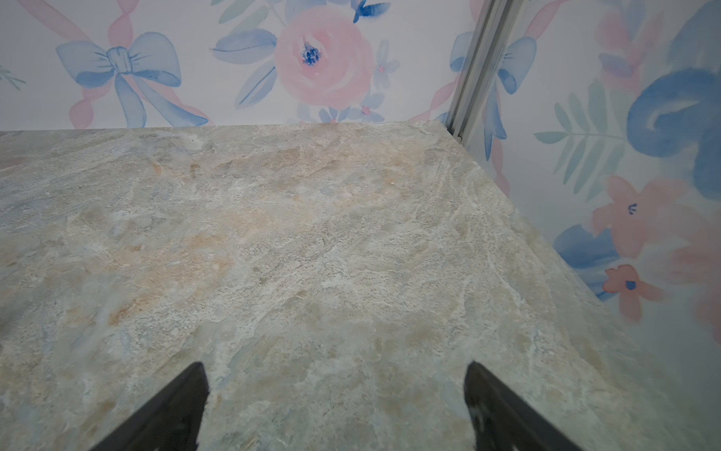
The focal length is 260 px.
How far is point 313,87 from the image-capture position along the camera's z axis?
39.4cm

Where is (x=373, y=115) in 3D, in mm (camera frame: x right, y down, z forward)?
(19, -171, 439)

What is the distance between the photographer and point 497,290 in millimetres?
242

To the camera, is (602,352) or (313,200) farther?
(313,200)

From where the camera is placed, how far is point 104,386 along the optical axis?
0.153 m

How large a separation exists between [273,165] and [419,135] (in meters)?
0.241

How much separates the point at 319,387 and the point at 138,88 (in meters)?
0.435

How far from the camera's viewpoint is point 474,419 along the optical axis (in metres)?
0.090

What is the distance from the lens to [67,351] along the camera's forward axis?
0.534 ft

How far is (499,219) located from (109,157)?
0.484 metres

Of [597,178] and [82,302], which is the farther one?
[597,178]

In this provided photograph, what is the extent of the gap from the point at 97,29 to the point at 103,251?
0.278 metres

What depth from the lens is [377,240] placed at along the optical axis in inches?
10.50

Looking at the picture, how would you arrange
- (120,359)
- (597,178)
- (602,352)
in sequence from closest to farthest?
(120,359) → (602,352) → (597,178)

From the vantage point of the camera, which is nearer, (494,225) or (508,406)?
(508,406)

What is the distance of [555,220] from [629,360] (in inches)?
5.66

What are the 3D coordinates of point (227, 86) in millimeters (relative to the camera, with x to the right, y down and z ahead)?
(-195, -189, 368)

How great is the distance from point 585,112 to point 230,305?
1.229 feet

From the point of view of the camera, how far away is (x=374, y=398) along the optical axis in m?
0.172

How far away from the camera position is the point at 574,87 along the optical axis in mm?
291

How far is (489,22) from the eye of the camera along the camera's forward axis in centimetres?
37.0

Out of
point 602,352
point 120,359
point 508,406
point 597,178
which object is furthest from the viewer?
point 597,178

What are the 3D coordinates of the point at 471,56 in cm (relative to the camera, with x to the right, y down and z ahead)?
(16.2, -23.4, 40.5)
